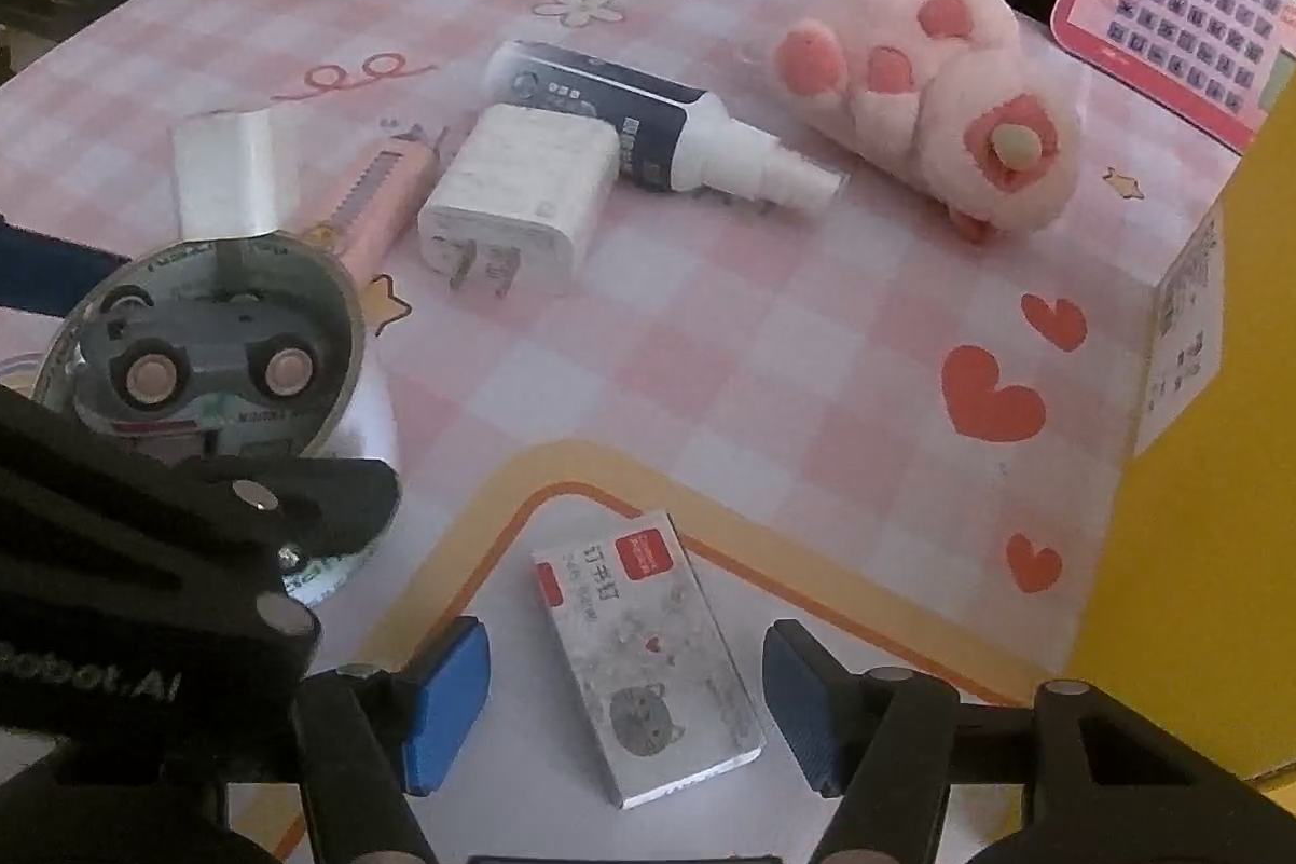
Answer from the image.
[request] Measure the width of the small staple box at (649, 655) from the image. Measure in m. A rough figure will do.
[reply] 0.03m
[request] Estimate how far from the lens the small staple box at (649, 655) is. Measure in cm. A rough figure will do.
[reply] 15cm
